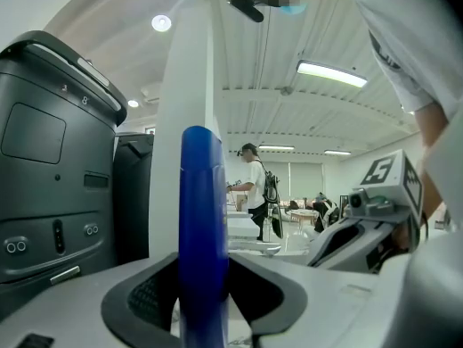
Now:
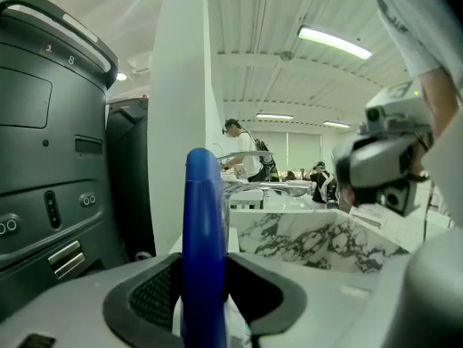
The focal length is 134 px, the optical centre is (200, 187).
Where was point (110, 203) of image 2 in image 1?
[111, 234]
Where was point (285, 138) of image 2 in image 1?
[287, 168]
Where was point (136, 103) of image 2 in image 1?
[143, 139]
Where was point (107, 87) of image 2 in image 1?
[117, 124]
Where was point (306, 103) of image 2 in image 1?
[307, 133]
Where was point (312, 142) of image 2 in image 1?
[313, 171]
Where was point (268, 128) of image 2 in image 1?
[270, 158]
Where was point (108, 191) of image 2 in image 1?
[110, 222]
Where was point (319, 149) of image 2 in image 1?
[321, 177]
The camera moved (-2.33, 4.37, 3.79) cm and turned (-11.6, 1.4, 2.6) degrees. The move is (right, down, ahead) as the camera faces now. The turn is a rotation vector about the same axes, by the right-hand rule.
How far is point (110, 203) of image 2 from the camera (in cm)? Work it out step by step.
In image 1: (111, 234)
Lens distortion: too large to triangulate
Estimated depth ≈ 45.1 cm
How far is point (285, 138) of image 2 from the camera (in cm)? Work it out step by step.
In image 1: (287, 168)
Lens distortion: too large to triangulate
Estimated depth ≈ 440.0 cm
